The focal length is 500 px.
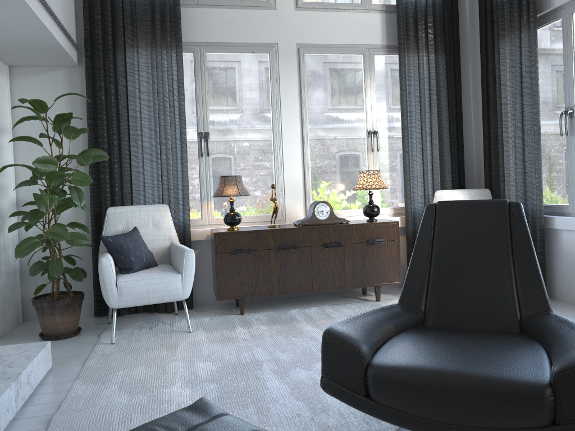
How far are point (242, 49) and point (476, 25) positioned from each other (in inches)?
82.8

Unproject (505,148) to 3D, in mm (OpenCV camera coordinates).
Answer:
(1732, -370, 3949)

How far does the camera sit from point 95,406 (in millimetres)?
2132

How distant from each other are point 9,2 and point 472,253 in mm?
2477

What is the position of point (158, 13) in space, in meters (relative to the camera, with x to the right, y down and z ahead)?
(-0.97, -1.37, 3.74)

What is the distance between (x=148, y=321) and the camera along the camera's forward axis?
3.53 meters

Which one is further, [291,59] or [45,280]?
[291,59]

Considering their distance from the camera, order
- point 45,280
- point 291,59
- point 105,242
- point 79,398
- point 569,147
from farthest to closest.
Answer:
1. point 291,59
2. point 45,280
3. point 569,147
4. point 105,242
5. point 79,398

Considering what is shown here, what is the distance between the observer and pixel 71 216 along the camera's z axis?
376 cm

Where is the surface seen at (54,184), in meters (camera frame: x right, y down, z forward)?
(-1.38, -0.07, 2.95)

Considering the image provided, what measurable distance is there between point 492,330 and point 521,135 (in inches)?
91.3

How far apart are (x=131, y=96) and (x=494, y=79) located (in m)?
2.89

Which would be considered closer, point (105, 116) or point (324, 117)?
point (105, 116)

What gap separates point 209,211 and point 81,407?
6.61 feet

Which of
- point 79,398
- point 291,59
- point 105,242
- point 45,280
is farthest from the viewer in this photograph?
point 291,59

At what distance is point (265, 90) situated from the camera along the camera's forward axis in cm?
408

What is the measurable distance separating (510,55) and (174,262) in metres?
2.93

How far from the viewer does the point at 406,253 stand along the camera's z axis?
4189 mm

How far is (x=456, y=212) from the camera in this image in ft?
6.67

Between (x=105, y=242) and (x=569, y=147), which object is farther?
(x=569, y=147)

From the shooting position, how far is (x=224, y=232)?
11.5 ft

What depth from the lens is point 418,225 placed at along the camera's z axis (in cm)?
419

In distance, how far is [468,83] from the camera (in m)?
4.43
